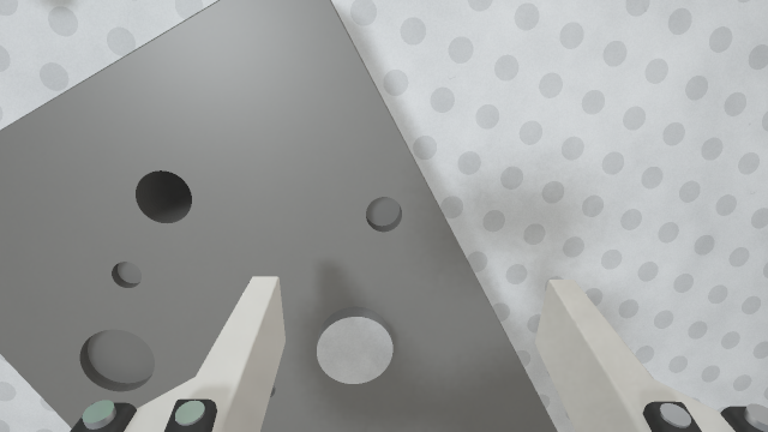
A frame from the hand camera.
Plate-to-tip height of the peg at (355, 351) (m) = 0.008
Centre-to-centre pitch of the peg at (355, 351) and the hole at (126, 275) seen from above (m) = 0.085
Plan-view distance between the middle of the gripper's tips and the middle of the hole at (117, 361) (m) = 0.111
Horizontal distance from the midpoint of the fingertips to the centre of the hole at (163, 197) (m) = 0.083
